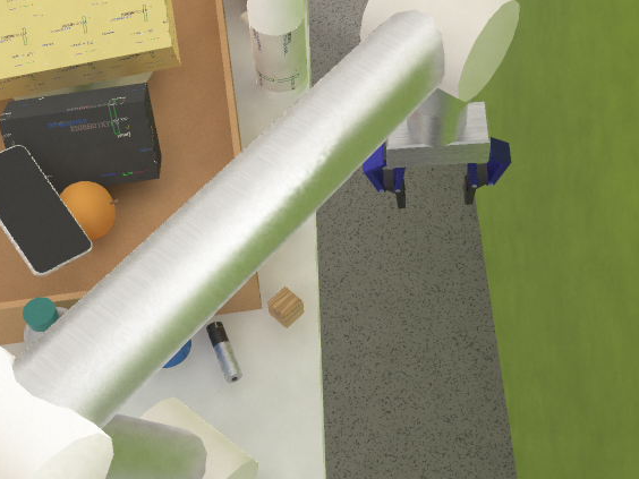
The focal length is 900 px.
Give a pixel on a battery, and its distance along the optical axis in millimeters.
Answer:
(223, 352), 921 millimeters

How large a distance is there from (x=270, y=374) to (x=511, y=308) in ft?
2.24

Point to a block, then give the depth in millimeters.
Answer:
(286, 307), 938 millimeters

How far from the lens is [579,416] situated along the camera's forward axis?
1.12 meters

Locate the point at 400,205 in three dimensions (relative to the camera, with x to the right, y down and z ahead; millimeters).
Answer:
(79, -33, 890)

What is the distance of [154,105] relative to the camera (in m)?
1.12

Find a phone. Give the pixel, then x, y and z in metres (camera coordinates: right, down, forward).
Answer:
(30, 210), at (-0.307, -0.031, 0.946)

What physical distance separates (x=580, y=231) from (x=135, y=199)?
0.53 m

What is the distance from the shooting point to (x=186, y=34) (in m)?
1.19

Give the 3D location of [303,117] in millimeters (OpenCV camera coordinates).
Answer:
(-11, -79, 586)

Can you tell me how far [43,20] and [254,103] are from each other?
0.27 m

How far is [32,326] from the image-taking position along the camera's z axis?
0.82 metres

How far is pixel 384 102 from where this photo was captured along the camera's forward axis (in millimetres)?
609

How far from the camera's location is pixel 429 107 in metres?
0.72

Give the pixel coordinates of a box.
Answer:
[87,135]

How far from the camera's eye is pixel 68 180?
1013 mm

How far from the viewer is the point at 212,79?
114.3 cm
